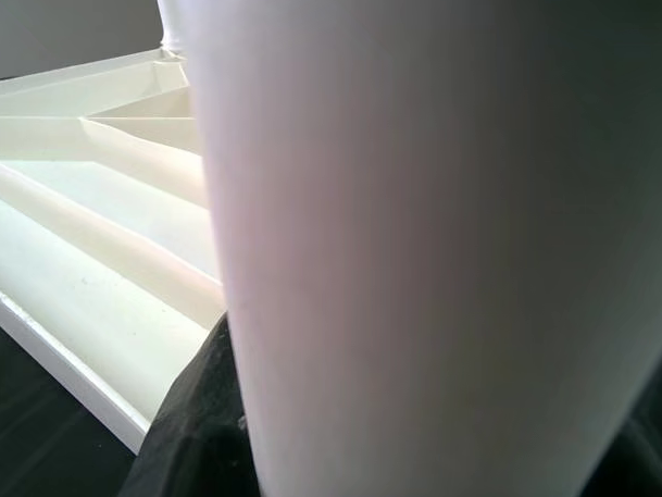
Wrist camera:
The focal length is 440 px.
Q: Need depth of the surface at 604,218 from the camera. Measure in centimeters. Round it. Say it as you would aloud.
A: Six centimetres
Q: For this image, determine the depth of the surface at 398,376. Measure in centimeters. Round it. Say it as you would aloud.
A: Six centimetres
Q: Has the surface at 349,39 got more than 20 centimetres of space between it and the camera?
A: Nope
